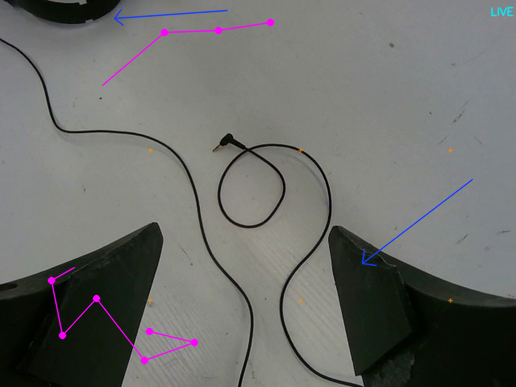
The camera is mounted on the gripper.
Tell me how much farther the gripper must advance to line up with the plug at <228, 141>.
Around 6.0in forward.
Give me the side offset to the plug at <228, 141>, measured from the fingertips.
I'd say 0.9in left.
